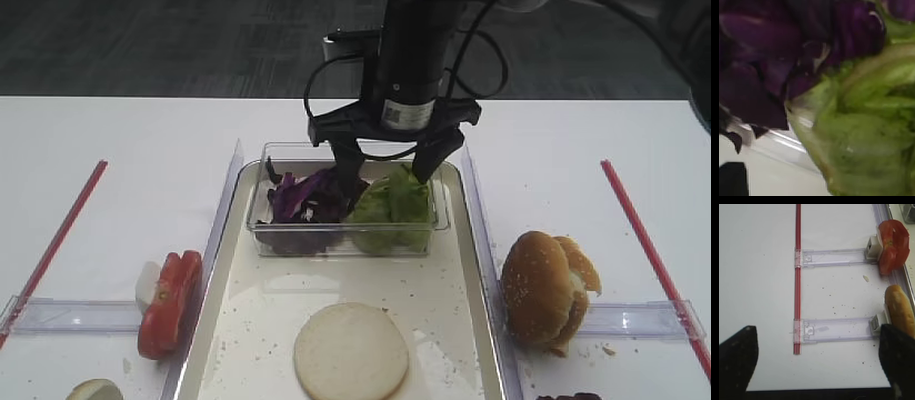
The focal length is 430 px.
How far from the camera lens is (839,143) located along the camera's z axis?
0.160 meters

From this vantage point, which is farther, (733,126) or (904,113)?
(733,126)

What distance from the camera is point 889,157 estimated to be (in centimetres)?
15.3

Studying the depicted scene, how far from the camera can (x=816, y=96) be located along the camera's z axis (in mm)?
166

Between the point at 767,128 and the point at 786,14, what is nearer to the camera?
the point at 786,14

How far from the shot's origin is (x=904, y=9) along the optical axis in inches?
6.02

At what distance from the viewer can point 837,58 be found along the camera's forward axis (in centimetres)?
15.8

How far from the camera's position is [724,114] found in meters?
0.183

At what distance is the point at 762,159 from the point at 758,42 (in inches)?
2.85

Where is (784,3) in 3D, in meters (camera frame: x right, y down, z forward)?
(-0.012, -0.034, 0.157)

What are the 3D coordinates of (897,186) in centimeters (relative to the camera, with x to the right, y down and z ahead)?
(3.0, 3.3, 15.7)

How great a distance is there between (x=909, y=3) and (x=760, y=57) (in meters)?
0.058

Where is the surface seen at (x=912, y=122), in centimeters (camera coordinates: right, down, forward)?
(3.3, 0.9, 14.7)

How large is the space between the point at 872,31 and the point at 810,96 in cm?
3.7

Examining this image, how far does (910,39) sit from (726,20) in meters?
0.062

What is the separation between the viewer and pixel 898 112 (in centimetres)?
14.9

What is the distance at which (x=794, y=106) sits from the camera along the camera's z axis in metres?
0.174

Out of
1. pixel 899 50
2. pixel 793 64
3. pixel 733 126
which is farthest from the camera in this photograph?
pixel 733 126

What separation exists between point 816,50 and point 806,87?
1.7 centimetres

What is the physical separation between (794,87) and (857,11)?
4.0 cm

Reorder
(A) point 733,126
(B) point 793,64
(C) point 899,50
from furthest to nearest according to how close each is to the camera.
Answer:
1. (A) point 733,126
2. (B) point 793,64
3. (C) point 899,50

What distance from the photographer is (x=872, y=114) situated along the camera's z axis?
0.152 metres

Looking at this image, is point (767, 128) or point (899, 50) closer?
point (899, 50)
